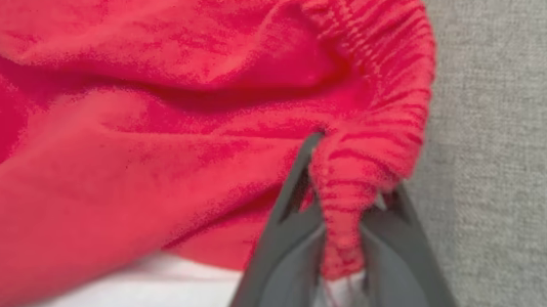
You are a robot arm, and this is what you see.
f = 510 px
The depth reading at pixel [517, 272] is 11.6 cm.
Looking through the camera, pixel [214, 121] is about 14.9 cm away.
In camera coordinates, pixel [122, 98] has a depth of 14.7 cm.
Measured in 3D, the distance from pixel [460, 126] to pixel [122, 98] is 9.5 cm.
